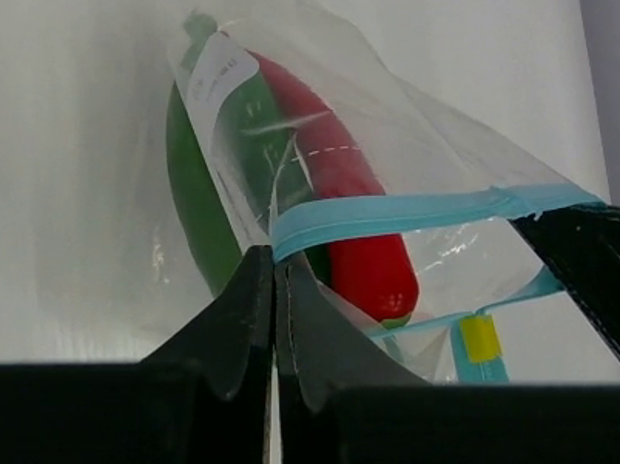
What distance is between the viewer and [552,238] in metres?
0.263

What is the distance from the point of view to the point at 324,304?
0.342 feet

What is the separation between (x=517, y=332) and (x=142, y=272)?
35.0 centimetres

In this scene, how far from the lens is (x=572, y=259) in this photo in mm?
260

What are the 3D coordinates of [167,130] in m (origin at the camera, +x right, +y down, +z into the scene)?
(-0.082, -0.059, 0.339)

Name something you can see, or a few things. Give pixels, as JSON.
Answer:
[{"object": "red chili pepper", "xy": [333, 176]}]

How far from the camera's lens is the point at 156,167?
0.334 meters

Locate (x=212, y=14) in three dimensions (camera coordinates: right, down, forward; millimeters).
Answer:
(-61, -135, 361)

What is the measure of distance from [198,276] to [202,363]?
0.271 meters

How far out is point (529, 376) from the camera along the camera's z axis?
1.789 feet

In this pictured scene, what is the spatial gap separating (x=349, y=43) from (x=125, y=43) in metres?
0.174

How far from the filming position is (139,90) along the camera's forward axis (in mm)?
329

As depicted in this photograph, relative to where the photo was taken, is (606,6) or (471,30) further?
(606,6)

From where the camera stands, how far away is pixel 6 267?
11.05 inches

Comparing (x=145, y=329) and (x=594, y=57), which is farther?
(x=594, y=57)

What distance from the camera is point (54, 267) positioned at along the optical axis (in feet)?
0.968

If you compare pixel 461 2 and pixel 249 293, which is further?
pixel 461 2

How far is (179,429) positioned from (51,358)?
28.8cm
